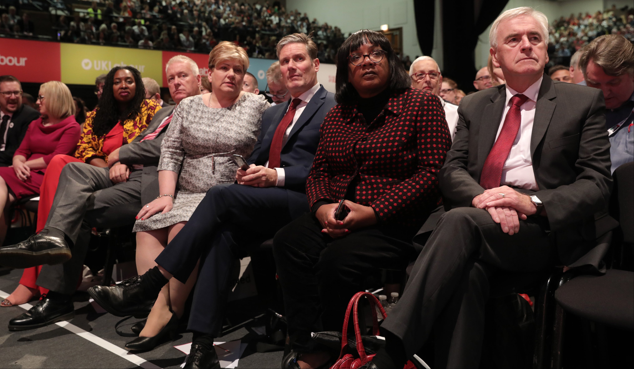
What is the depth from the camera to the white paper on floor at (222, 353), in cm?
226.2
